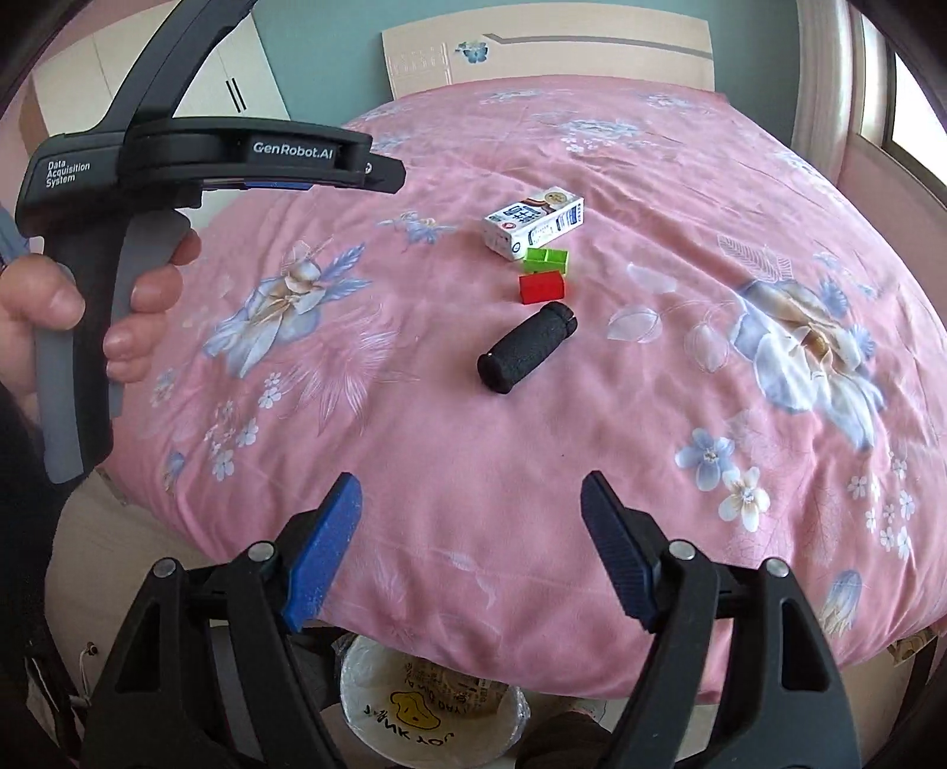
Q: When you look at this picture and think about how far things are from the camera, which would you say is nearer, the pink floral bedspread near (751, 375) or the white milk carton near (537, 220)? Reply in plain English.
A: In the comparison between the pink floral bedspread near (751, 375) and the white milk carton near (537, 220), the closer to the camera is the pink floral bedspread.
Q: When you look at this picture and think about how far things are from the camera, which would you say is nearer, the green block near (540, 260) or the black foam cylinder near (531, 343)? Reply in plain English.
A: In the comparison between the green block near (540, 260) and the black foam cylinder near (531, 343), the closer to the camera is the black foam cylinder.
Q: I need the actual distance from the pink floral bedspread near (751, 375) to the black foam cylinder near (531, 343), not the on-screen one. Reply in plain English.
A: From the pink floral bedspread near (751, 375) to the black foam cylinder near (531, 343) it is 18.6 cm.
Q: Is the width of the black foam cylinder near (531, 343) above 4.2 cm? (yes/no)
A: No
